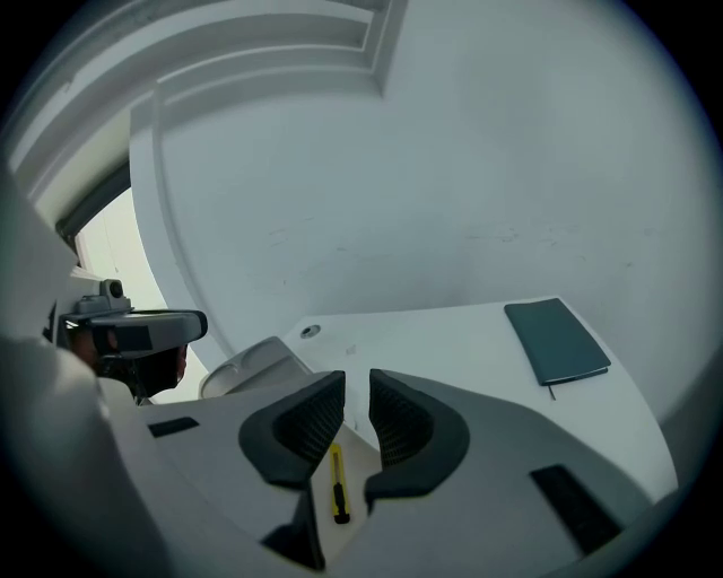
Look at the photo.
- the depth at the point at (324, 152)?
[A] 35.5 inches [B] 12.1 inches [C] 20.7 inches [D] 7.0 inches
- C
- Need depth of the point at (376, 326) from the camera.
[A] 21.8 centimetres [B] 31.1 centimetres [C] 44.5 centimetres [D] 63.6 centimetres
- C
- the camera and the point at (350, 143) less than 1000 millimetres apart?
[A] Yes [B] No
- A
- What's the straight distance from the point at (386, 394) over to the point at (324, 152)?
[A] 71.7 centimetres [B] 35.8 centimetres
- A
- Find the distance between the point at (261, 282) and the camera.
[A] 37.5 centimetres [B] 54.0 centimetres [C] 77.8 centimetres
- B
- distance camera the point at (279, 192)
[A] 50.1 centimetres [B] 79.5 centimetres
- A
